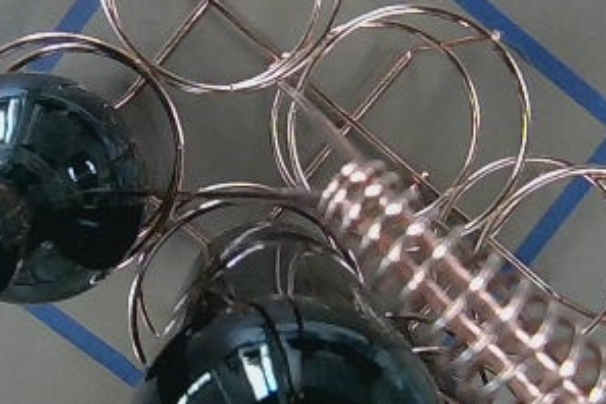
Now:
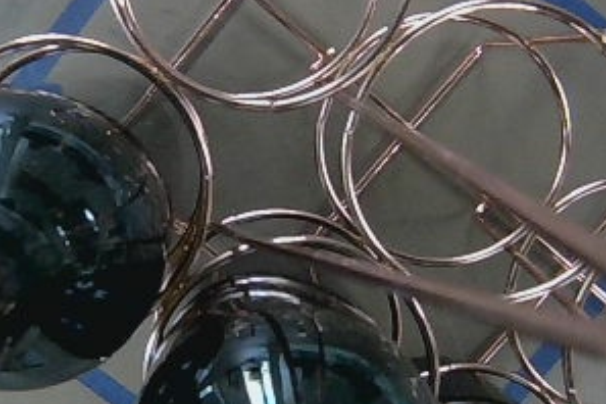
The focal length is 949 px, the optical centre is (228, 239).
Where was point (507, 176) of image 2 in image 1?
[438, 157]
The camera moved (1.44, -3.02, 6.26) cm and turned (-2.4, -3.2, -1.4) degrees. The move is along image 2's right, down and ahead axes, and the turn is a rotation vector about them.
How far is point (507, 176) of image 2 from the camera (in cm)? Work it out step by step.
Match in image 1: (438, 157)
Lens distortion: small
Without the rotation = (438, 157) rotated by (2.4, 3.2, 1.4) degrees = (498, 121)
Parallax in y = 121 − 176 = -55 px
Pixels from centre = 121 − 239 = -118 px
Depth = (focal length × move down − pixels from centre × move ahead) / parallax = (949 × (-3.02) − (-118) × 6.26) / (-55) = (-2865.98 − (-738.68)) / (-55) = -2127.3 / (-55) = 38.7 cm
